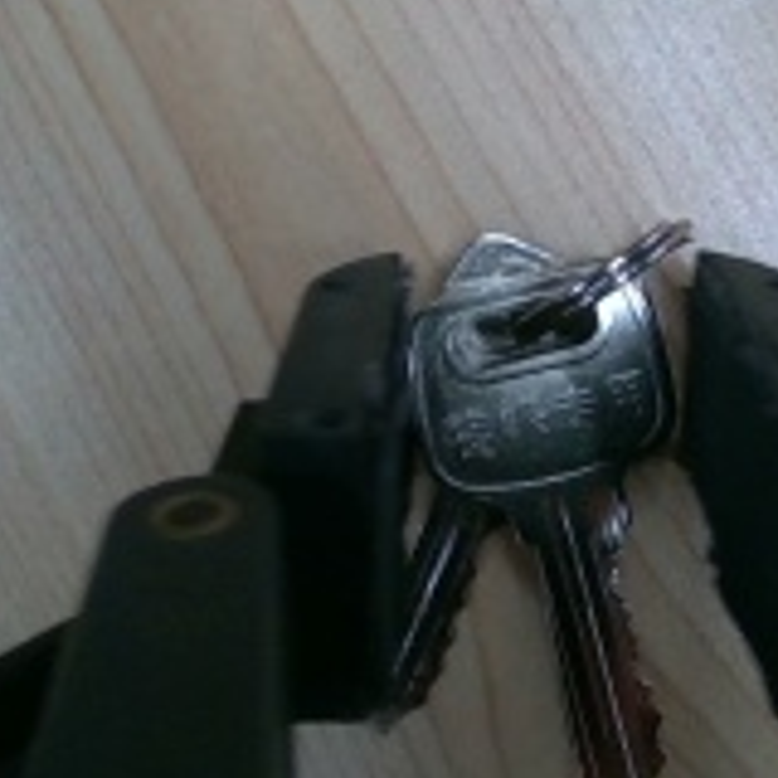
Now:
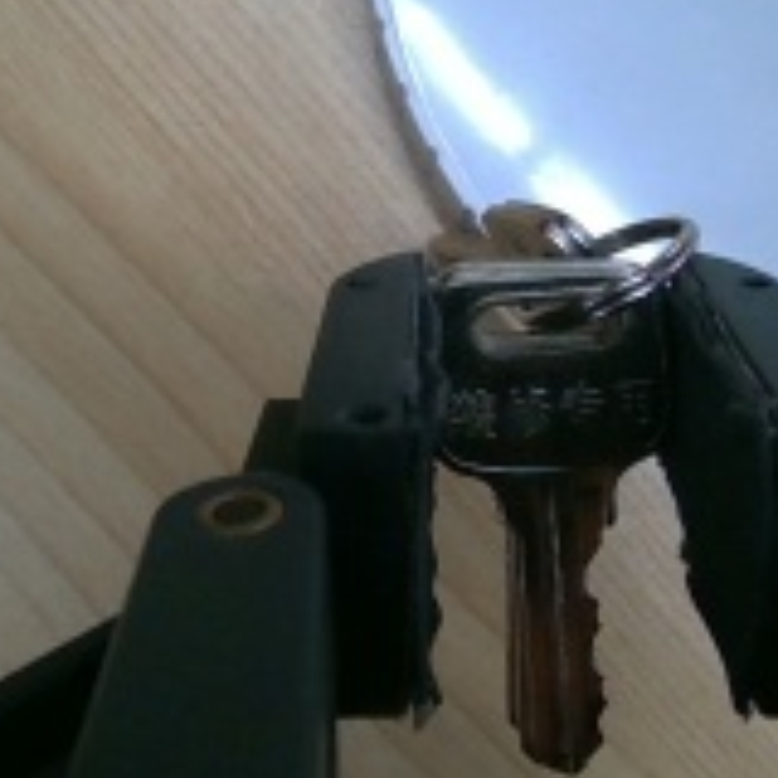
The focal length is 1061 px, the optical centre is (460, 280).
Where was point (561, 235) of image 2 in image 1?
moved
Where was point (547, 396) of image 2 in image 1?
moved
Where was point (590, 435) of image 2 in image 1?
moved
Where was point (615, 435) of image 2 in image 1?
moved
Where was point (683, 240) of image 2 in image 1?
on the gripper
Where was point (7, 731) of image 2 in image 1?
on the gripper
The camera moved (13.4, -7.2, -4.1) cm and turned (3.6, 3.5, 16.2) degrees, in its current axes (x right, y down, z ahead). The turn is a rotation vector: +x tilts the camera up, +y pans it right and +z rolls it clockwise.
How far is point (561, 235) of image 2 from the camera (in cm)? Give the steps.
Match in image 1: it moved, so can't triangulate
Depth ~ 11.6 cm
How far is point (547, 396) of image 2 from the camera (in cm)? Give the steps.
Match in image 1: it moved, so can't triangulate
Depth ~ 10.0 cm
